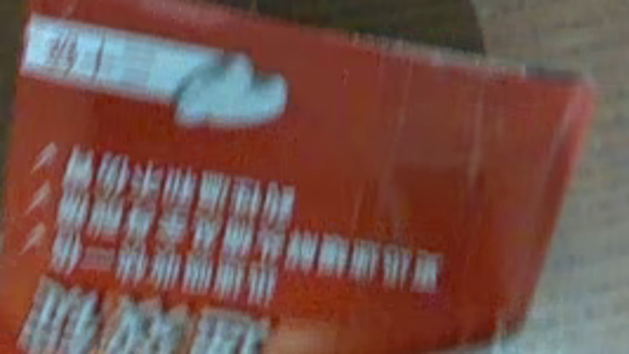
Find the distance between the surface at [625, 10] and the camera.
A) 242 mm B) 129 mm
B) 129 mm
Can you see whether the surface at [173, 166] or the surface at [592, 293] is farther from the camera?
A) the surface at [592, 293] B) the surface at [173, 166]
A) the surface at [592, 293]
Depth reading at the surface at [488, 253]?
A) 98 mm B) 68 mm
A) 98 mm
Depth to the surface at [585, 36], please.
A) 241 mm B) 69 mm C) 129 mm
C) 129 mm
